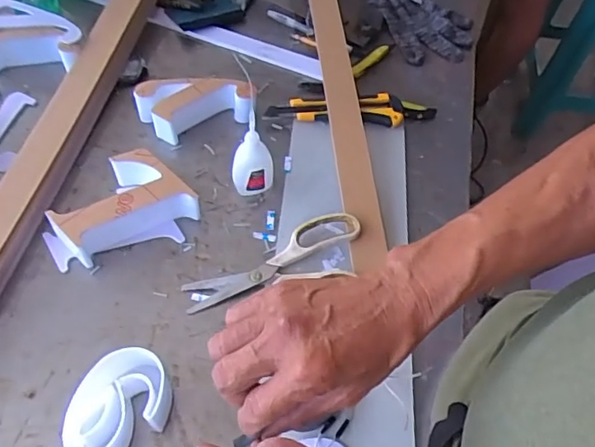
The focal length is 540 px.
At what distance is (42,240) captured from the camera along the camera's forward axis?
1.791ft

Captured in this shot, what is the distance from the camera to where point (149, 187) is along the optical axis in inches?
21.27

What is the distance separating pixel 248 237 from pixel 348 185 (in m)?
0.123

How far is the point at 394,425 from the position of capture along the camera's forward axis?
1.494ft

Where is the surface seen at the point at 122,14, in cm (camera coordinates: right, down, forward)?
(-23.1, -27.5, 70.7)

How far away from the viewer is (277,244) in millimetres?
563

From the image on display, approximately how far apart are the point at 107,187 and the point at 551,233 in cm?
44.7

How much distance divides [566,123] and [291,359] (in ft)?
5.448

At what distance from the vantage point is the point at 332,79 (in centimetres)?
68.4

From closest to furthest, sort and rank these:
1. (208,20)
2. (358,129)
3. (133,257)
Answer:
(133,257) < (358,129) < (208,20)

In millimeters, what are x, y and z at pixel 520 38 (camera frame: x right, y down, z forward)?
(586, -486, 1411)

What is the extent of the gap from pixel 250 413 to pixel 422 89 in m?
0.529

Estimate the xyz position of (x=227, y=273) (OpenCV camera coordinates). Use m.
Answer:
(-0.070, 0.050, 0.540)

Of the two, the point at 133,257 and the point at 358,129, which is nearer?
the point at 133,257

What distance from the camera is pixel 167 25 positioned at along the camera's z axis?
74.9cm

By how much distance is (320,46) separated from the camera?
73.1 centimetres

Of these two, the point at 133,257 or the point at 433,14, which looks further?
the point at 433,14

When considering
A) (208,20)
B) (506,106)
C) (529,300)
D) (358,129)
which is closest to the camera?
(529,300)

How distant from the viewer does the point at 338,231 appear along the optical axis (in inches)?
22.43

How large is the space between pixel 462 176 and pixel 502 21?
864 mm

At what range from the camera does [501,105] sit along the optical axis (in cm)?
175.0

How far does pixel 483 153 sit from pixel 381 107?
1.116m

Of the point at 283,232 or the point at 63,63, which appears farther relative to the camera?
the point at 63,63
